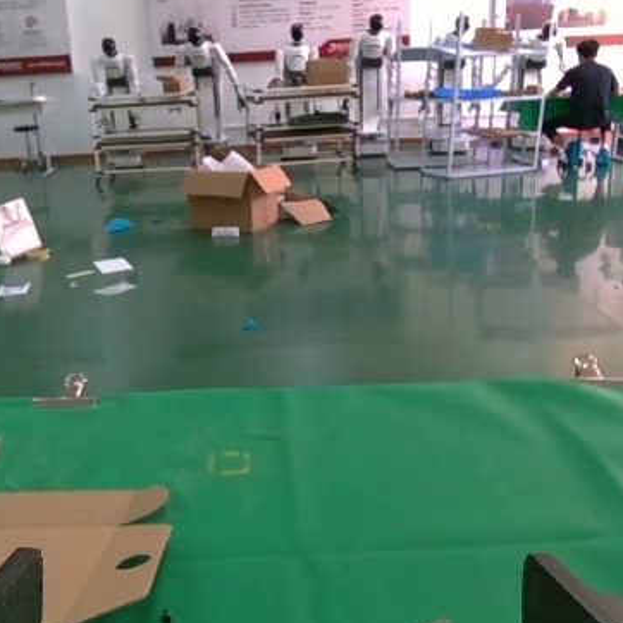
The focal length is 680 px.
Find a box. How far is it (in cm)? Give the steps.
Location: (226, 198)
Endpoints: (188, 202), (278, 198)
Apparent span = sqrt((278 - 188)**2 + (202 - 198)**2) = 90 px
Real span ~ 58.5 cm
Distance = focal length * real span / apparent span = 680 * 58.5 / 90 = 442.0 cm
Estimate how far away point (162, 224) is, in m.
4.876
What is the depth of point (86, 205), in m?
5.340
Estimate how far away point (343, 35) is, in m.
6.506
